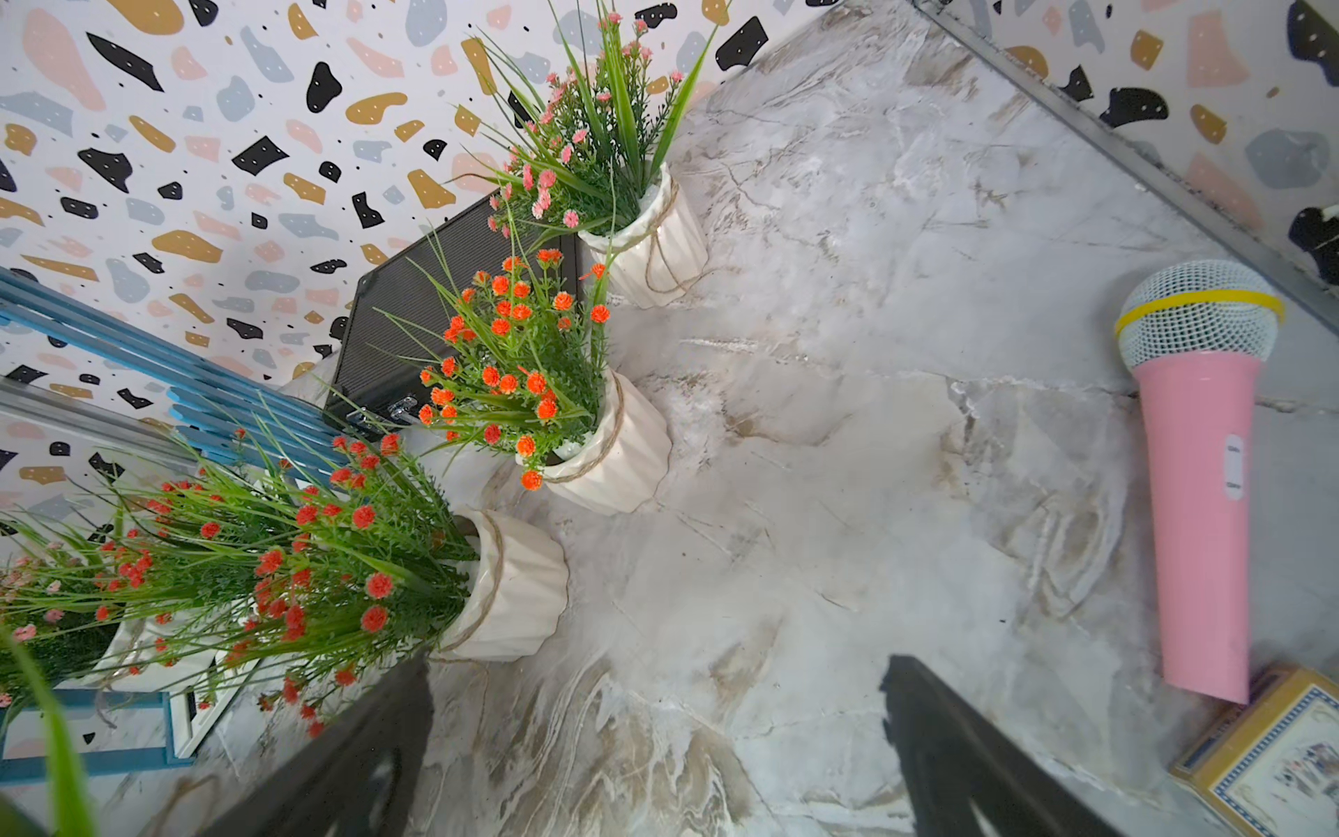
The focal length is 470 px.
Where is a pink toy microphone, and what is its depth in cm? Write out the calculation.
Pixel: (1197, 326)
Opposite edges: (1166, 680), (1205, 260)
Size in pixels = √((1205 − 1166)² + (680 − 260)²) = 422 px
Physical size ≈ 17.3 cm
Distance = focal length × physical size / size in pixels = 470 × 17.3 / 422 = 19.3 cm
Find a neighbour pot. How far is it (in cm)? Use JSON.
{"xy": [504, 623], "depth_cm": 29.8}
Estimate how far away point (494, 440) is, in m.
0.236
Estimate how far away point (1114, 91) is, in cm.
33.4
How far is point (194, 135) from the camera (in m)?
0.483
